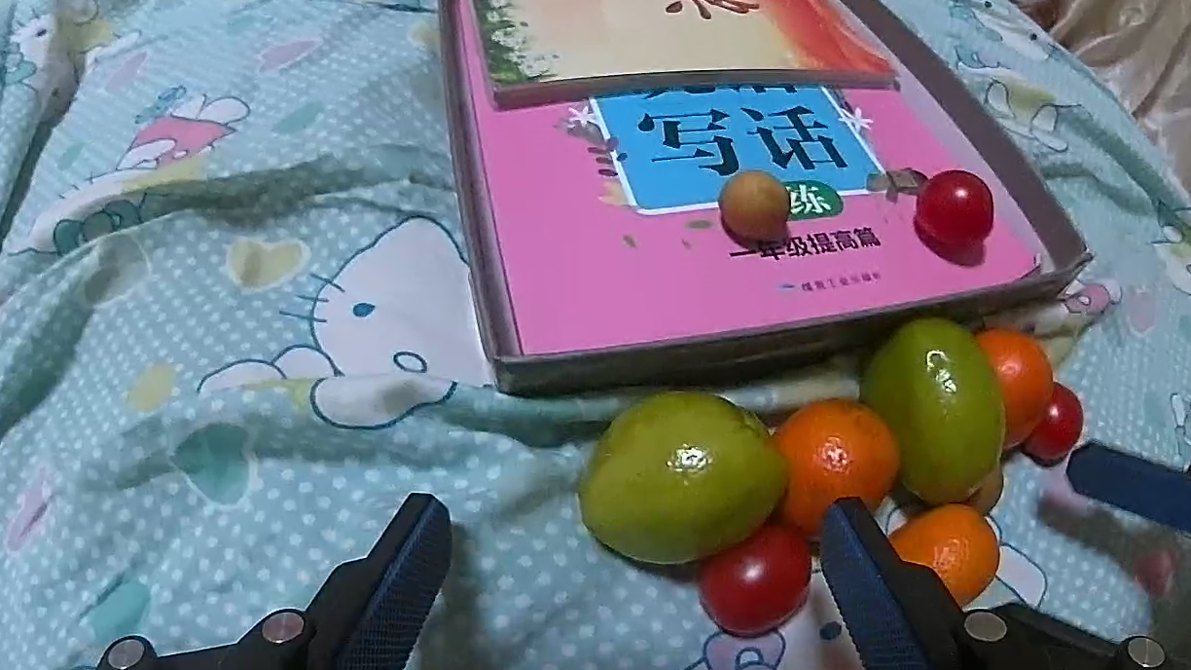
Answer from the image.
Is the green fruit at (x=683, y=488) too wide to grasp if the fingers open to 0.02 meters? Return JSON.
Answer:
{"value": true}
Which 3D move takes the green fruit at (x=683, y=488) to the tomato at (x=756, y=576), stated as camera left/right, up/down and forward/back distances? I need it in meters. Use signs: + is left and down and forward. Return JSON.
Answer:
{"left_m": -0.019, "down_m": 0.025, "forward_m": 0.009}
